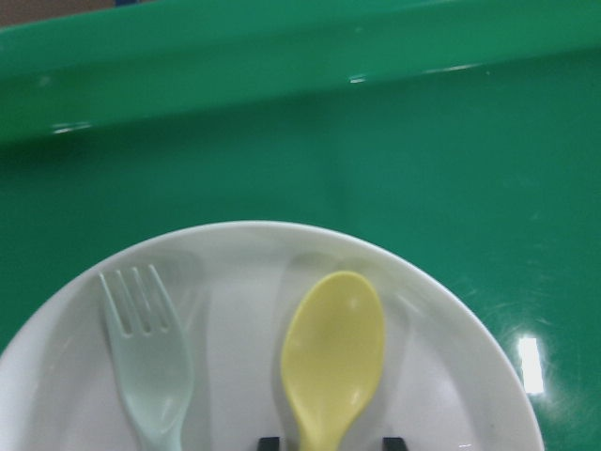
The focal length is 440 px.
> What's the range from the camera to the plate at (236, 272), in inches? Tell me briefly.
About 5.7 in.
> How much distance separates the camera from the surface at (116, 232), in inches? Tell me briefly.
6.0 in from the camera.
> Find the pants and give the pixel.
No pants in view, so I can't say.
> Is a spoon visible?
Yes.
> How far from the camera would you say the pale grey-green fork is, in inches? Tell me briefly.
Somewhere near 5.7 in.
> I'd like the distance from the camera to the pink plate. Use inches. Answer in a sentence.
The camera can't see the pink plate from here.
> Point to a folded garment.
I can't find the folded garment in this picture.
